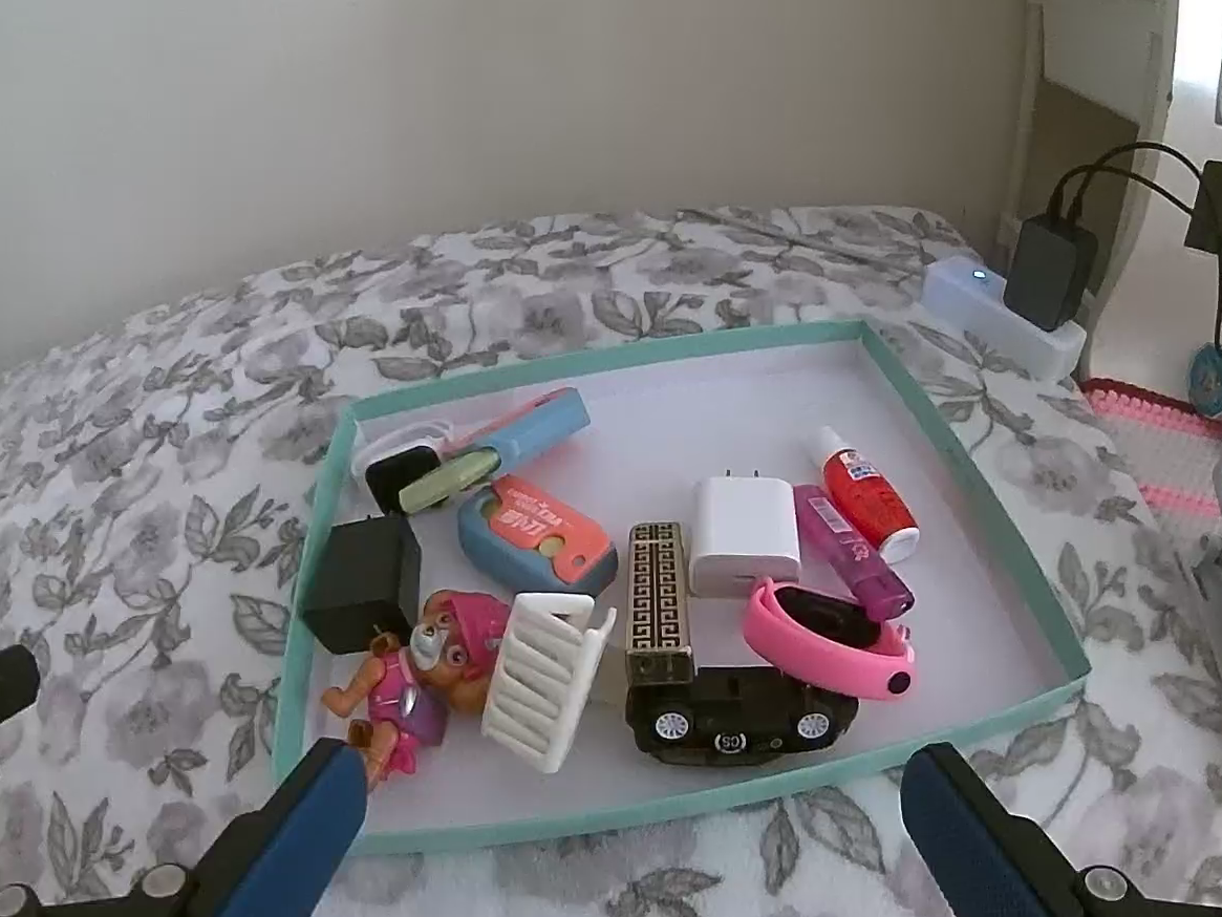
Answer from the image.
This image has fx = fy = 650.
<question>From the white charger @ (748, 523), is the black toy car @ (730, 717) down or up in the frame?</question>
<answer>down</answer>
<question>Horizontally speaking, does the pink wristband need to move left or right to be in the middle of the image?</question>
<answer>left</answer>
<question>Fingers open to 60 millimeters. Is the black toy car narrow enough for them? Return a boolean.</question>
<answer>true</answer>
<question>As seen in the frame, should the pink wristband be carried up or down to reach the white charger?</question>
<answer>up</answer>
